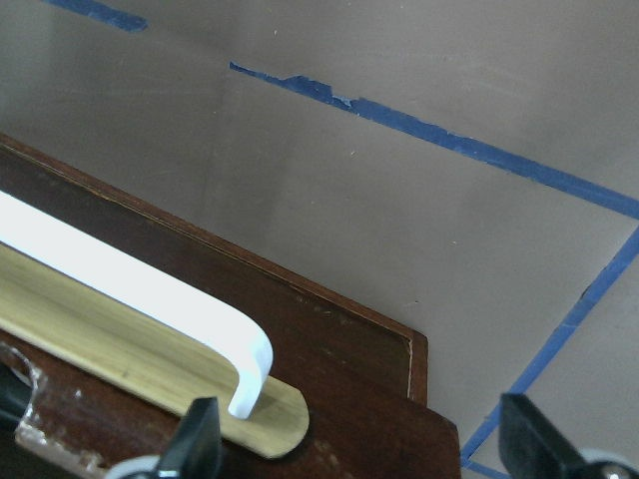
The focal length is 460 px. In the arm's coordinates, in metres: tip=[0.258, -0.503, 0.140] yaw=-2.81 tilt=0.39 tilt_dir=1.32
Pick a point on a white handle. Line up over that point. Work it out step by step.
White handle: pixel (72, 251)
Going straight down, the gripper lands at: (391, 234)
Gap right in the picture ≈ -0.091 m
Gap up in the picture ≈ 0.056 m, after correcting for the viewing angle (in raw pixels, the point is below the landing spot)
Picture right, in the arm's axes = (cos(yaw), sin(yaw)) = (cos(-2.81), sin(-2.81)) = (-0.946, -0.326)
Picture up, in the arm's axes = (-sin(yaw), cos(yaw)) = (0.326, -0.946)
Move = gap right · picture right + gap up · picture up = -0.091 · (-0.946, -0.326) + 0.056 · (0.326, -0.946) = (0.104, -0.023) m
New position = tip + move = (0.258, -0.503) + (0.104, -0.023) = (0.362, -0.526) m
Length of the move = √(0.104² + (-0.023)²) = 0.107 m
Lined up before the move (within 0.02 m)? 0.107 ≥ 0.02, so no
